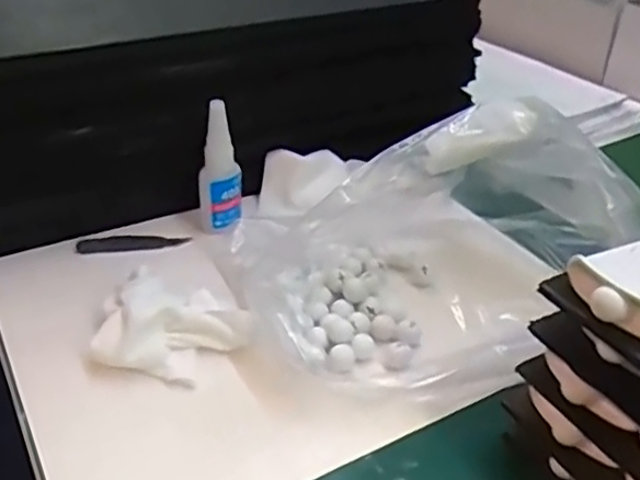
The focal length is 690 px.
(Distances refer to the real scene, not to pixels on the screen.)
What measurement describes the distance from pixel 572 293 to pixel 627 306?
0.116ft

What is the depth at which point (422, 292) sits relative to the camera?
0.513m

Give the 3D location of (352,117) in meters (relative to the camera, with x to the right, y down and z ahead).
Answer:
(0.029, -0.111, 0.627)

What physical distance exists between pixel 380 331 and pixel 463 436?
90 millimetres

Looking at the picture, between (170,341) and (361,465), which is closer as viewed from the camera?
(361,465)

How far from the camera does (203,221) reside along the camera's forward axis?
0.547 meters

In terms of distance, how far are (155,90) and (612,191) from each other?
314 millimetres

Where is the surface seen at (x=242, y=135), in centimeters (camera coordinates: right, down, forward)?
(-6.2, -8.3, 54.5)

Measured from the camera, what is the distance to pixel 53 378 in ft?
1.333

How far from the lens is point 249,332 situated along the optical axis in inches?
16.95

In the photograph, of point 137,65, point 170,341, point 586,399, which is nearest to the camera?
point 586,399

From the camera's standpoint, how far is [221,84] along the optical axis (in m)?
0.514

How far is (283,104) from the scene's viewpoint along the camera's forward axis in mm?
564

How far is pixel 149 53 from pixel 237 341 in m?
0.208

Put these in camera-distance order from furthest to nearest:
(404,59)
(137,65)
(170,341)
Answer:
(404,59)
(137,65)
(170,341)

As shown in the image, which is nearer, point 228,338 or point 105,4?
point 228,338

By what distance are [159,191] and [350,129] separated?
0.187 m

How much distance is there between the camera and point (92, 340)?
1.356 ft

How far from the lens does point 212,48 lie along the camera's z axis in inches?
19.84

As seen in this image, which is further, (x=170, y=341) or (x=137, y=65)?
(x=137, y=65)

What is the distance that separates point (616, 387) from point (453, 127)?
192 millimetres

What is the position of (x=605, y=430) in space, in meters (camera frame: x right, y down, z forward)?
(0.134, 0.090, 0.326)

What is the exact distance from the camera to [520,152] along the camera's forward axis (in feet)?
1.495
